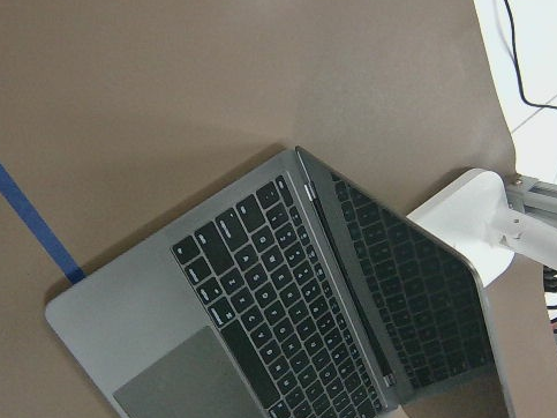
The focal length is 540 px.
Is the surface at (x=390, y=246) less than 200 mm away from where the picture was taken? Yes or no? no
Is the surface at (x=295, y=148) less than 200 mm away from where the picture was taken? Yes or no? no
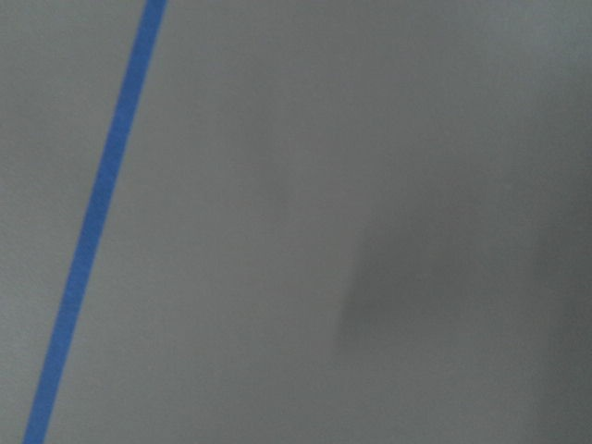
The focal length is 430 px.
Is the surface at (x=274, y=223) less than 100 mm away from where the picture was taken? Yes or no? no
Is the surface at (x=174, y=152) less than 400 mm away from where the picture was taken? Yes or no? yes
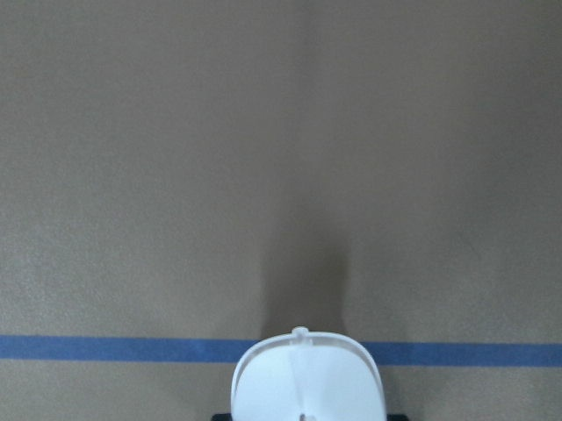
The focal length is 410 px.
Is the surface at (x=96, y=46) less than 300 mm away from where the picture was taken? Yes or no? yes
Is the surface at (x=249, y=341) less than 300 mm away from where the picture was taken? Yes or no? yes
